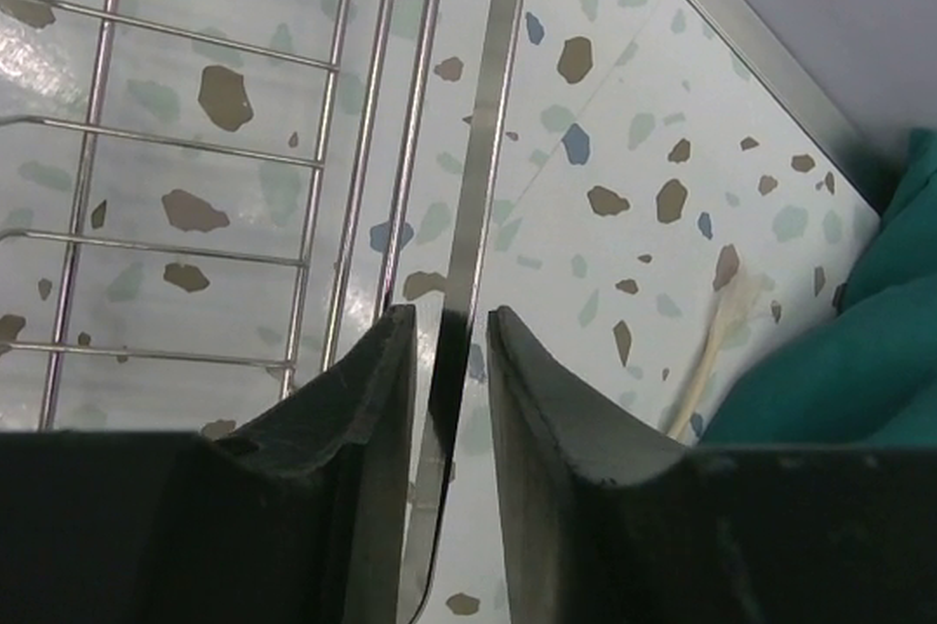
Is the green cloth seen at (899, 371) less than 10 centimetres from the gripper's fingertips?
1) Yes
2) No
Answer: 2) No
